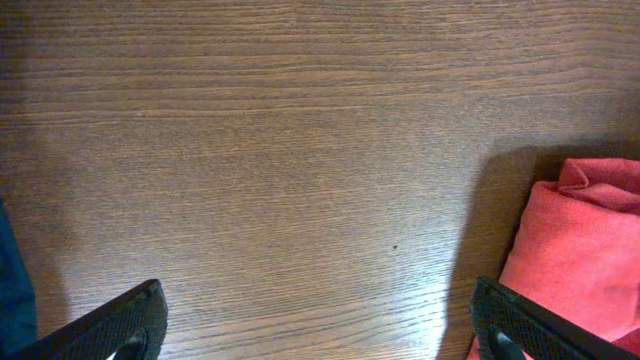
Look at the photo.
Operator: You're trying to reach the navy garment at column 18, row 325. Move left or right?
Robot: Left.
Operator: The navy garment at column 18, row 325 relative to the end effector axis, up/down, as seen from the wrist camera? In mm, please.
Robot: 94 mm down.
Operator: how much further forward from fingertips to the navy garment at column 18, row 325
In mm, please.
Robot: 67 mm.
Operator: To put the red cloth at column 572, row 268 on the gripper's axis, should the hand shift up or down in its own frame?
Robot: Down.
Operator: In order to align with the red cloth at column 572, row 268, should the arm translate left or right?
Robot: Right.
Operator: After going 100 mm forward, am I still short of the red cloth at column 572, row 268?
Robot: Nope.
